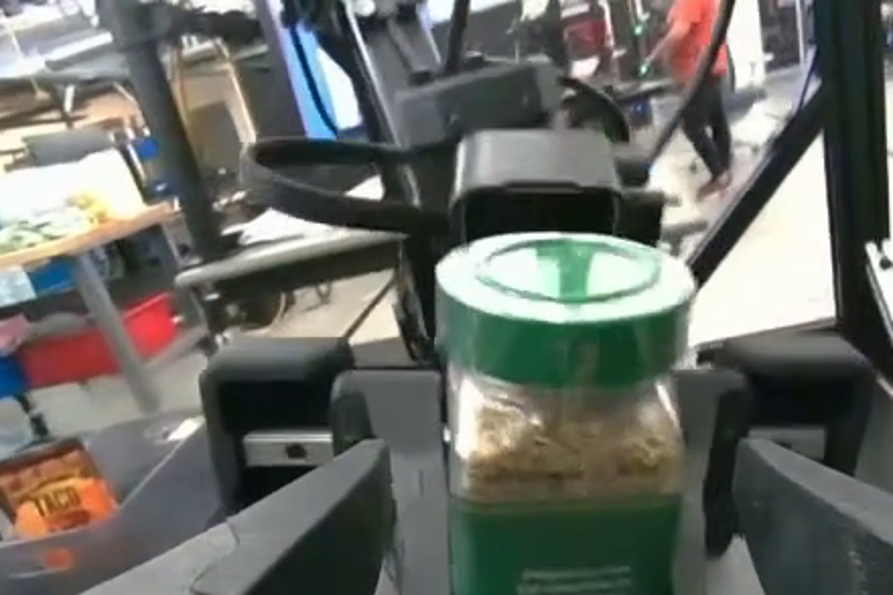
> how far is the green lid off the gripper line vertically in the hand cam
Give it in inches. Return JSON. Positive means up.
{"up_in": 1.1}
